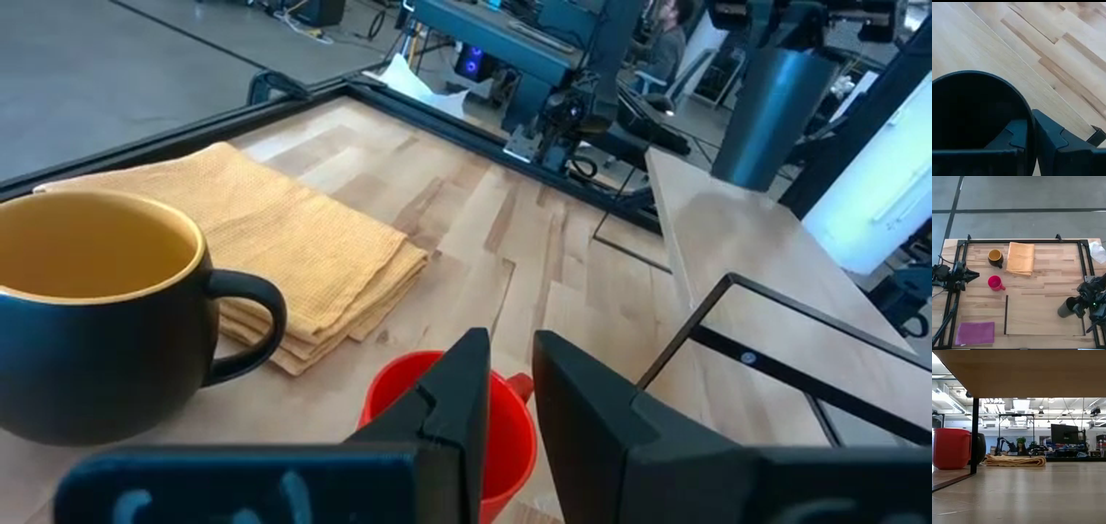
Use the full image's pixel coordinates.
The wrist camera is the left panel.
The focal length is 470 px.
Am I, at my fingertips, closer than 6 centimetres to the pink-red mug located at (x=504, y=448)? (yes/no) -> No
